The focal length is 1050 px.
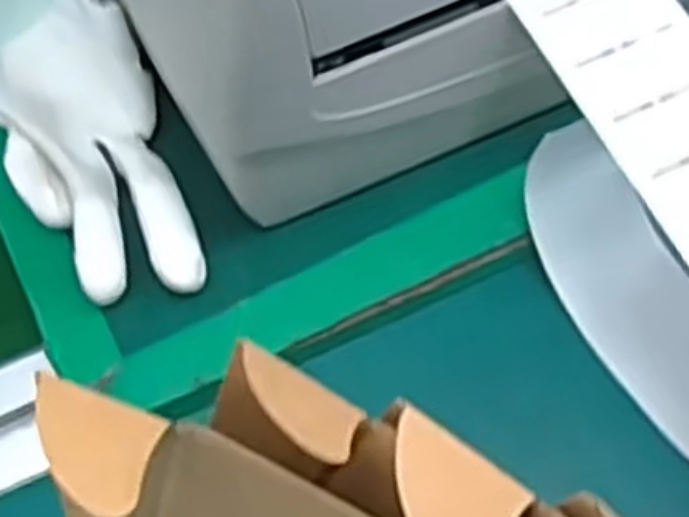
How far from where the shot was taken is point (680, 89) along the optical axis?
1.004 feet

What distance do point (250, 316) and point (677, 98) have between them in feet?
0.462

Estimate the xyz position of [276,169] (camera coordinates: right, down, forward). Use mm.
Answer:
(-21, -27, 324)

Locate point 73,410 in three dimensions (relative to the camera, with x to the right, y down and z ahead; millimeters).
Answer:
(-46, 26, 175)

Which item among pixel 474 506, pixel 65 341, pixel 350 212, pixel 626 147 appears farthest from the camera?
pixel 350 212

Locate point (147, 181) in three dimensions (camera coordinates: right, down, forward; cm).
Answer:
(-6.5, -2.5, 34.3)

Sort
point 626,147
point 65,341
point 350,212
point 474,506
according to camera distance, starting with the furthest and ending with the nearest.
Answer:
point 350,212, point 65,341, point 626,147, point 474,506

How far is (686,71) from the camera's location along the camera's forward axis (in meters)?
0.308

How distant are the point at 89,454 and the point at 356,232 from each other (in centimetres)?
20.4

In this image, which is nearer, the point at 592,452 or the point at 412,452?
the point at 412,452

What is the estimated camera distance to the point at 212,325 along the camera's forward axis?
1.117ft

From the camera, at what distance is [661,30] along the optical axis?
0.312 metres

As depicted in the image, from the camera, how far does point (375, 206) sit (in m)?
0.369

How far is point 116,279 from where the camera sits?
332 millimetres

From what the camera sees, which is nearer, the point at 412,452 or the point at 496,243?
the point at 412,452

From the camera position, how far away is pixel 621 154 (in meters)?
0.298

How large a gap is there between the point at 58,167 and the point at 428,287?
127 millimetres

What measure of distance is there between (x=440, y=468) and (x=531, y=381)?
184mm

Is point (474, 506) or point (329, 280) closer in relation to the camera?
point (474, 506)

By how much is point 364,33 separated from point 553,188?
8.1cm

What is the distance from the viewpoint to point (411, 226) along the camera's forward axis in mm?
367

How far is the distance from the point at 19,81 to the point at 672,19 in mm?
213

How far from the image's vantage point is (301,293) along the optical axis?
35.3 centimetres
